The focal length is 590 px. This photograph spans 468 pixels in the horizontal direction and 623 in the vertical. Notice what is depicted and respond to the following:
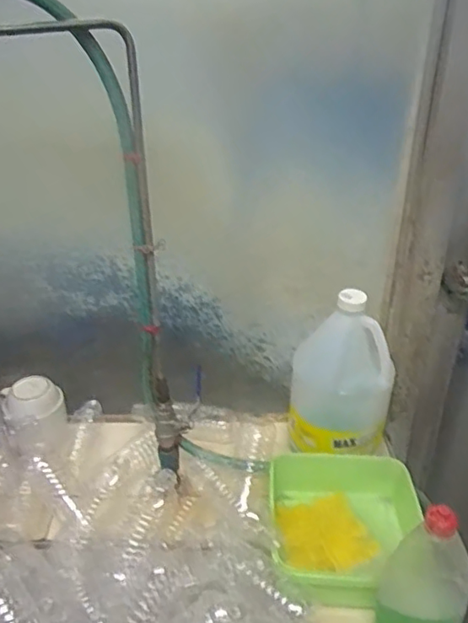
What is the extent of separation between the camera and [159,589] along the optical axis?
684 mm

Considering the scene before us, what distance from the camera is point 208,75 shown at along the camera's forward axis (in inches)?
40.63

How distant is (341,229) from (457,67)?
26.9 centimetres

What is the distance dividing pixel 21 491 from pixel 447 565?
0.580 metres

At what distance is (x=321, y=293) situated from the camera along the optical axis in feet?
3.062

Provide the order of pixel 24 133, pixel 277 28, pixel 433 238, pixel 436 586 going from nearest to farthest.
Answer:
pixel 436 586, pixel 24 133, pixel 433 238, pixel 277 28

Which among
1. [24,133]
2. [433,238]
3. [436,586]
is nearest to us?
[436,586]

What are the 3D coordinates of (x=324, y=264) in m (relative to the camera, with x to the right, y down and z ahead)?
(0.141, -0.074, 0.926)

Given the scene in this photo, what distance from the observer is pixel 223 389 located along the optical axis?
3.311ft

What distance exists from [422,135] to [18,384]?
28.14 inches

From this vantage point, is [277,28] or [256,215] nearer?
[256,215]

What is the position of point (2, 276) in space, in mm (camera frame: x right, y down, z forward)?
(-366, -55, 912)

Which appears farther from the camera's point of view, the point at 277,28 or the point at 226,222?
the point at 277,28

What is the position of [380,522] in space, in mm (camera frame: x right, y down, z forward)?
(217, 313, 889)

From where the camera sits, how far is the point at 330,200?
884mm

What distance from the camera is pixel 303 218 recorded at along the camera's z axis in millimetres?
898

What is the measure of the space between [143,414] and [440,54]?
27.98 inches

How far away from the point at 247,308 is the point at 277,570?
1.285 feet

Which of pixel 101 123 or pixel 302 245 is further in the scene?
pixel 302 245

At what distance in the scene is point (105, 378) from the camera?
3.338 ft

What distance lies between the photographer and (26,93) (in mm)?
657

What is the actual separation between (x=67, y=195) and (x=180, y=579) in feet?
1.862

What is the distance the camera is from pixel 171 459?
888 millimetres
